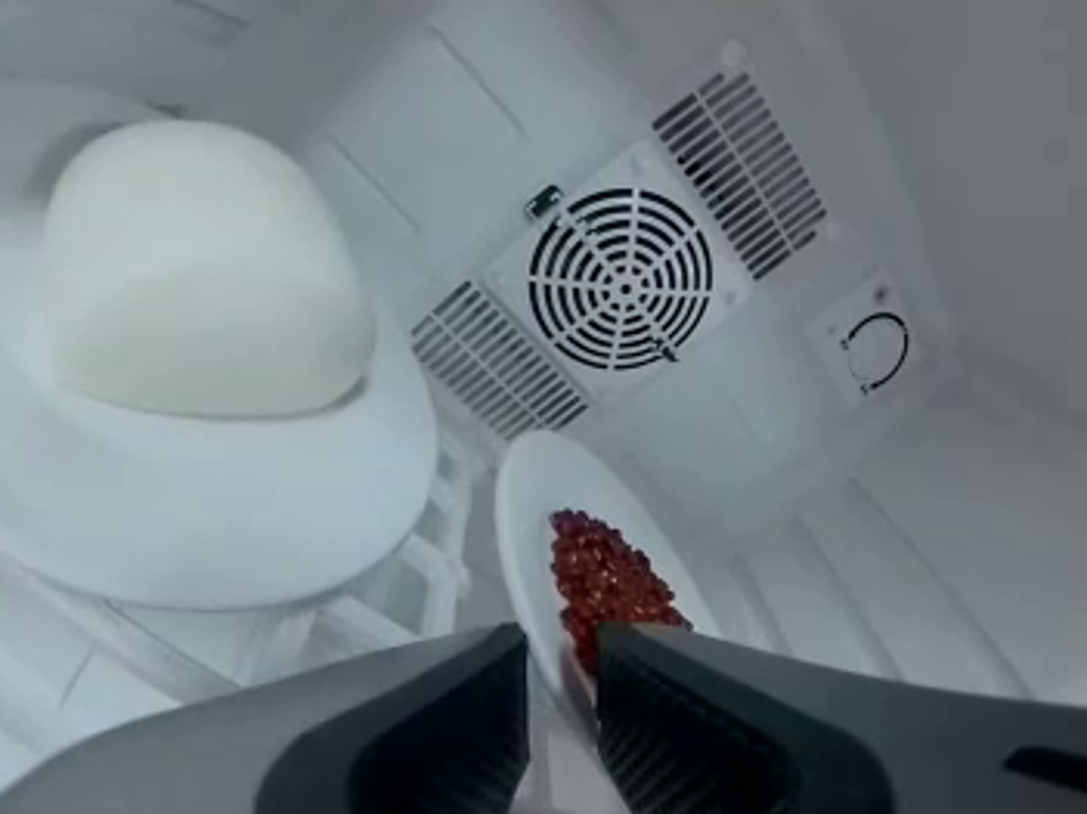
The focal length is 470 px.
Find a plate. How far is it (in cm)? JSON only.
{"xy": [134, 509], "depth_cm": 6.5}
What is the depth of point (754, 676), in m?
0.073
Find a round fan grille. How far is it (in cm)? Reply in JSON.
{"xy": [617, 283], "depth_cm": 18.9}
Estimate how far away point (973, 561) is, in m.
0.167
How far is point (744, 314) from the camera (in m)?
0.211
